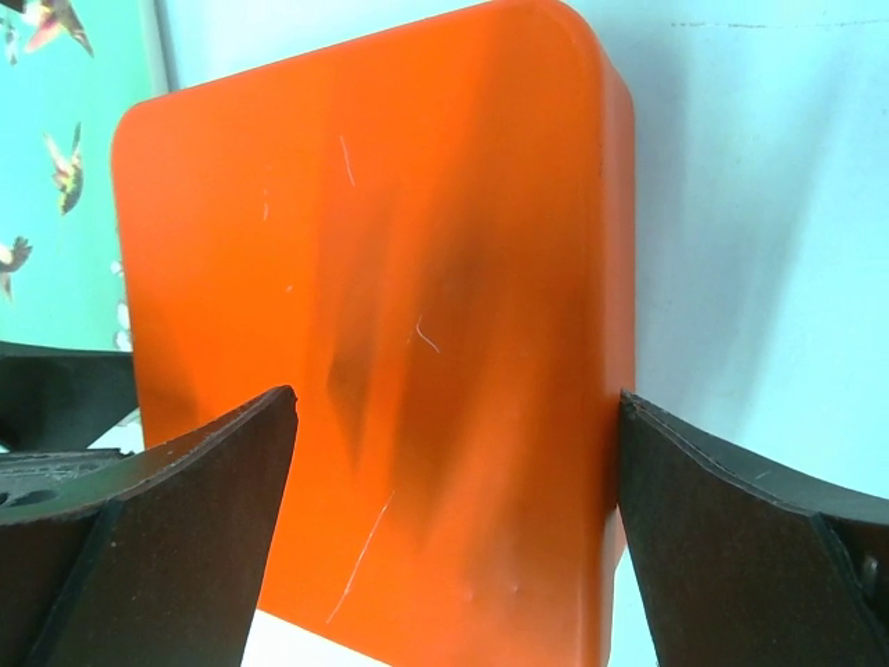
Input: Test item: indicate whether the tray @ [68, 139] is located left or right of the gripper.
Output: Left.
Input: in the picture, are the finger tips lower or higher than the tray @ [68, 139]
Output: Lower.
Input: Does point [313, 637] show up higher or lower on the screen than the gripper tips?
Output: Lower.
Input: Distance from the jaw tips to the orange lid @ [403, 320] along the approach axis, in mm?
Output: ~14 mm.
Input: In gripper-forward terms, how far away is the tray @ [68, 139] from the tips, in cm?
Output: ~21.0 cm.
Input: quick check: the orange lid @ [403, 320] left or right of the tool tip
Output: Left.
